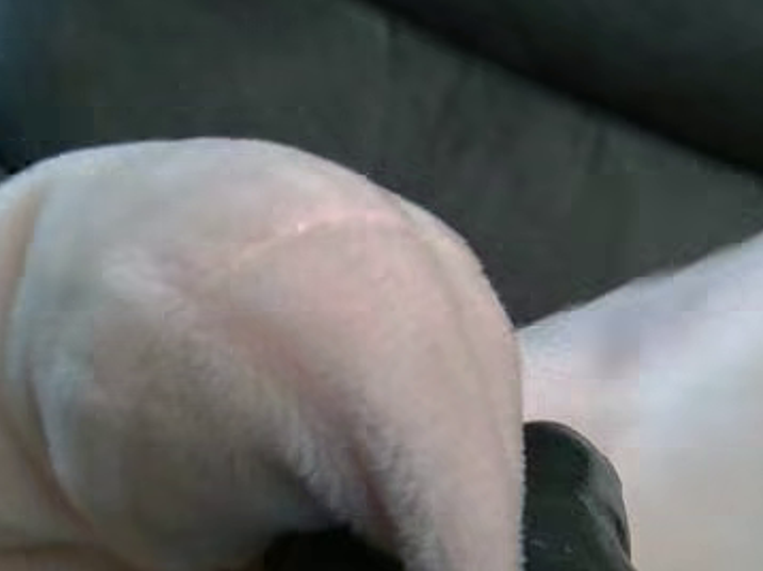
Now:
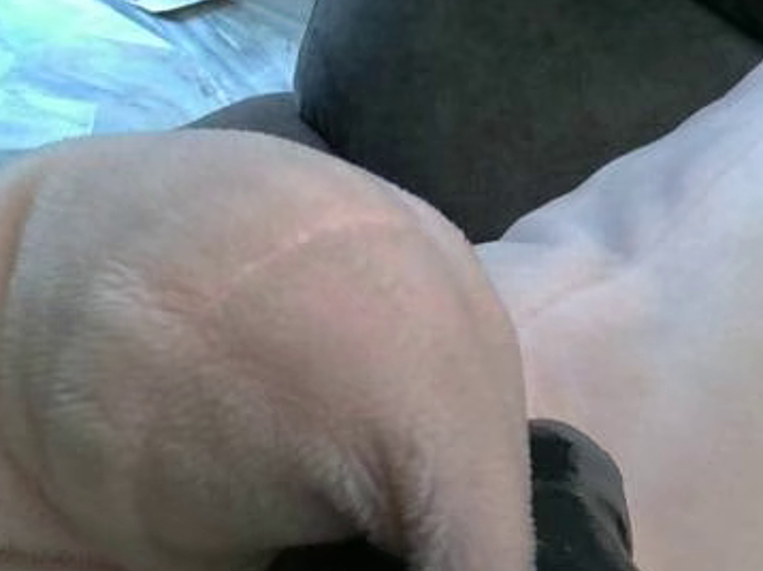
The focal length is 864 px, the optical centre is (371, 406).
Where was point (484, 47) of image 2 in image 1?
[125, 46]
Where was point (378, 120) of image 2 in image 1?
[39, 129]
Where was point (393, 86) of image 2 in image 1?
[45, 94]
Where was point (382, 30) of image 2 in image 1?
[22, 41]
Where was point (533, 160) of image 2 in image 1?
hidden
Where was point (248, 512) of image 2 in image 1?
on the gripper
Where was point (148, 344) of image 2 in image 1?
moved
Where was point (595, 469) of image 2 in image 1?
on the gripper
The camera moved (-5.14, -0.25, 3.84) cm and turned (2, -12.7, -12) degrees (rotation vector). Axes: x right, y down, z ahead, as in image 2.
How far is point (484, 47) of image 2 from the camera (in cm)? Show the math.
In image 1: (125, 46)
Lens distortion: small
Corrected for the turn = (125, 46) rotated by (-2, 12.7, 12) degrees = (396, 68)
Parallax in x = 396 - 484 = -88 px
Pixels from centre = 396 - 371 = 25 px
Depth = (focal length · move right - pixels from centre · move ahead) / parallax = (864 · (-5.14) - 25 · 3.84) / (-88) = (-4440.96 - 96) / (-88) = -4536.96 / (-88) = 51.6 cm
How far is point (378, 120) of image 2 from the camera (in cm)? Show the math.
In image 1: (39, 129)
Lens distortion: small
Corrected for the turn = (39, 129) rotated by (-2, 12.7, 12) degrees = (302, 135)
Parallax in x = 302 - 378 = -76 px
Pixels from centre = 302 - 371 = -69 px
Depth = (focal length · move right - pixels from centre · move ahead) / parallax = (864 · (-5.14) - (-69) · 3.84) / (-76) = (-4440.96 - (-264.96)) / (-76) = -4176 / (-76) = 54.9 cm
